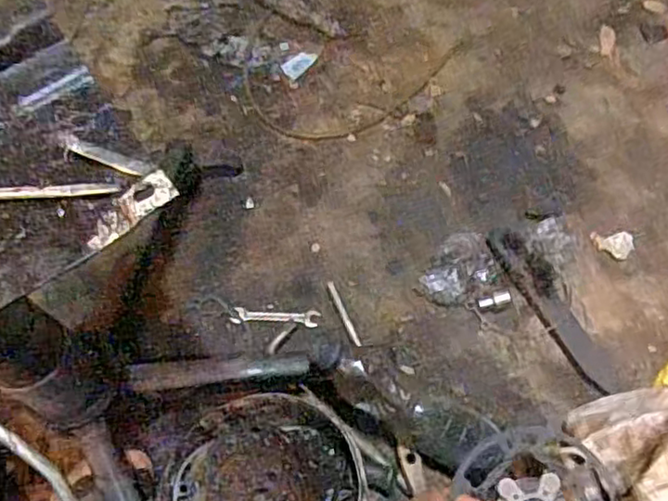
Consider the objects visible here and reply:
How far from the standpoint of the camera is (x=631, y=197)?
865mm

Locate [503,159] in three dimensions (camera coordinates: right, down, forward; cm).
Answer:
(23.0, -12.4, 89.1)

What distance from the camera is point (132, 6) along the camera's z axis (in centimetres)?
101.9

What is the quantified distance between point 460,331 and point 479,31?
501 mm

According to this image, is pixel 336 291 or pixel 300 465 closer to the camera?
pixel 300 465

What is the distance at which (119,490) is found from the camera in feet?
1.946

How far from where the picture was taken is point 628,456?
16.53 inches

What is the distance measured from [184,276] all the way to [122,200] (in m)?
0.472

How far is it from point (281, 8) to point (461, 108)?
316 mm

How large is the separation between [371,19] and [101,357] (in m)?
0.643

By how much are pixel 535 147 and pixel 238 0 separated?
50.0 cm

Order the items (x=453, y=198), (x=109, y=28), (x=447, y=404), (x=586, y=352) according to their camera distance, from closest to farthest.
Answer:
1. (x=447, y=404)
2. (x=586, y=352)
3. (x=453, y=198)
4. (x=109, y=28)

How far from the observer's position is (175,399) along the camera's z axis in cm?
65.3

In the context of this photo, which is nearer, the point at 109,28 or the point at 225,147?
the point at 225,147

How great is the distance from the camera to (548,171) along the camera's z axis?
88.1 centimetres

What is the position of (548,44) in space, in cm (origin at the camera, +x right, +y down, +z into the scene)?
(32.4, -31.0, 98.8)

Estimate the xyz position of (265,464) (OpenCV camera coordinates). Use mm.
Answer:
(-67, 211, 646)

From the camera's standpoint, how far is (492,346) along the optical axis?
2.511 feet

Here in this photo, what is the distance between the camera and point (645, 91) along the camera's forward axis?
92.9 centimetres

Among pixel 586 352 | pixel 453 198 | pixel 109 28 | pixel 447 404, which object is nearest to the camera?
pixel 447 404

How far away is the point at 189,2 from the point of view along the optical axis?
3.329 feet

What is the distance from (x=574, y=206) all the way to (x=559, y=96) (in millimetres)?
182
